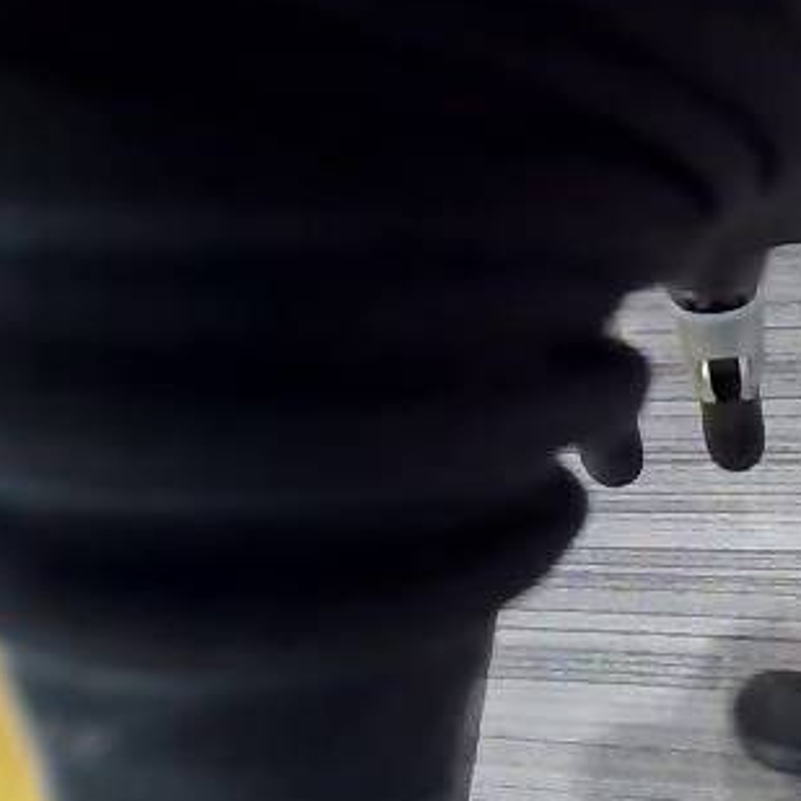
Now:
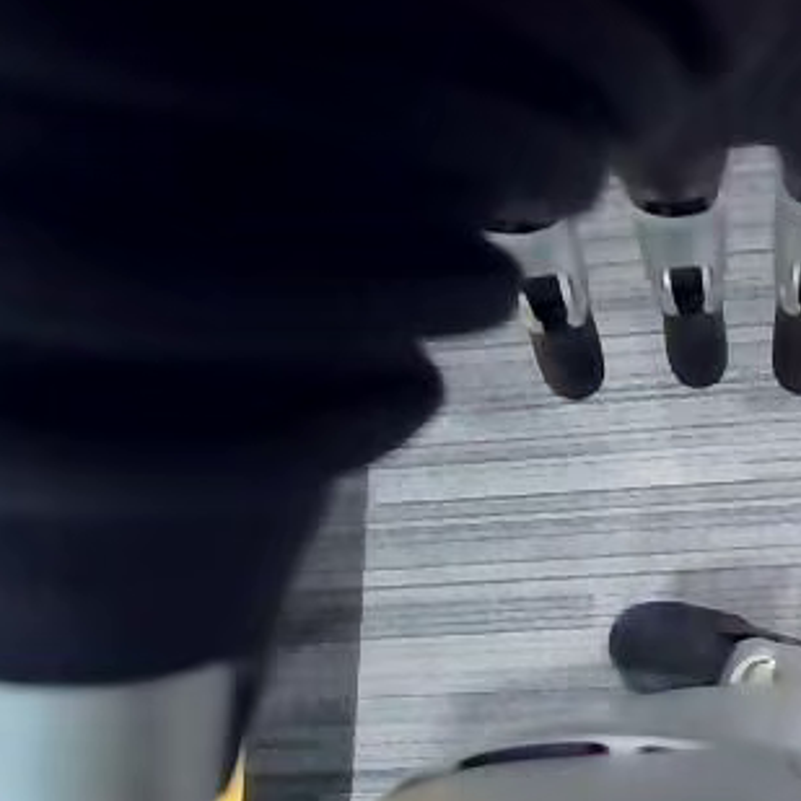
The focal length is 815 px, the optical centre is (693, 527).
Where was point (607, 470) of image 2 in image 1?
[746, 529]
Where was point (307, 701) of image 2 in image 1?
hidden
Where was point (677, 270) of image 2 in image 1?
moved
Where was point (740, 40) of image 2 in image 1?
on the gripper
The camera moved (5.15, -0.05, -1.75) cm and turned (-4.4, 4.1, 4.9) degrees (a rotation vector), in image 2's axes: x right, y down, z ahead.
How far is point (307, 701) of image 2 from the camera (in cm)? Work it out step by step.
Same point in image 1: hidden, so can't triangulate
Depth by eye ~ 60.3 cm
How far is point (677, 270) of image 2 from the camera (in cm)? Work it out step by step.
Same point in image 1: it moved, so can't triangulate
Depth by eye ~ 18.8 cm
